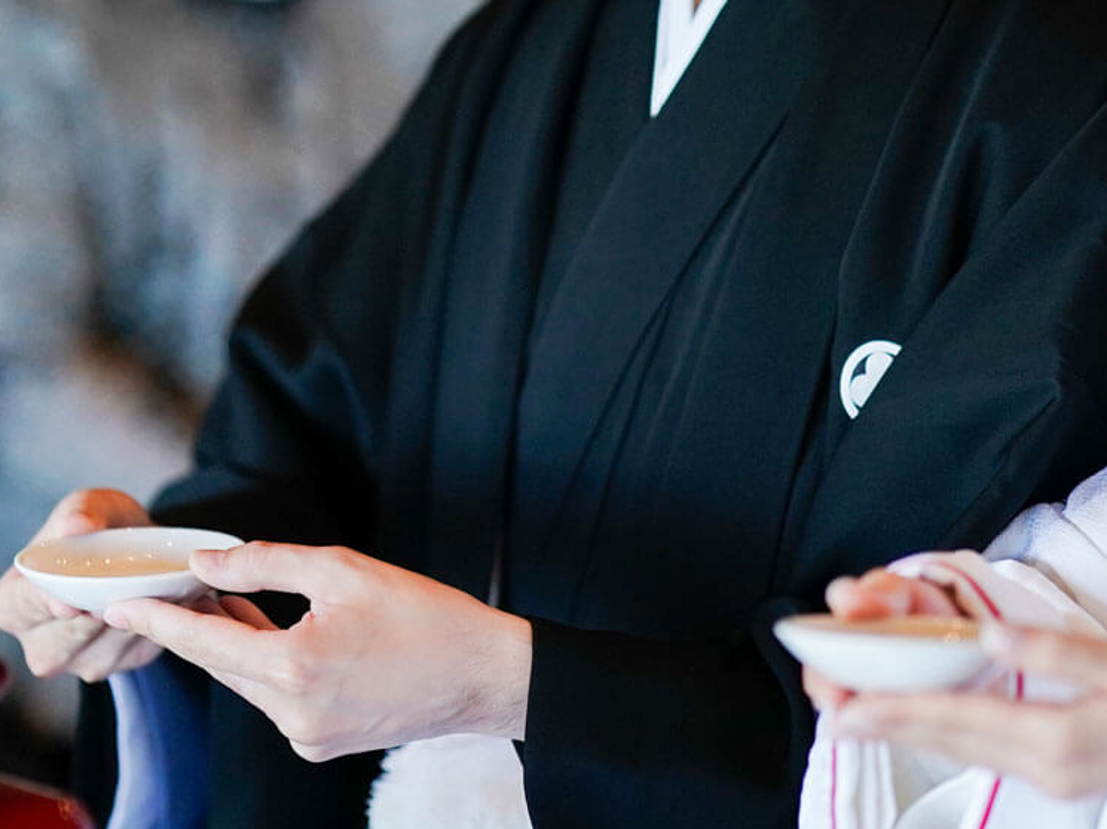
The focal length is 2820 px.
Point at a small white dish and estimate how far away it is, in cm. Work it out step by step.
Pixel: (119, 565)
Edges: (21, 574), (239, 543)
Size in the image = √((239 − 21)² + (574 − 543)²) = 220 px
Real size ≈ 8.8 cm
Depth = focal length × real size ÷ size in the image = 2820 × 8.8 ÷ 220 = 112.8 cm
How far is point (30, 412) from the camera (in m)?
1.64
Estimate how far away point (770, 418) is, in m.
1.30
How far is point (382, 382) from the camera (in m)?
1.48
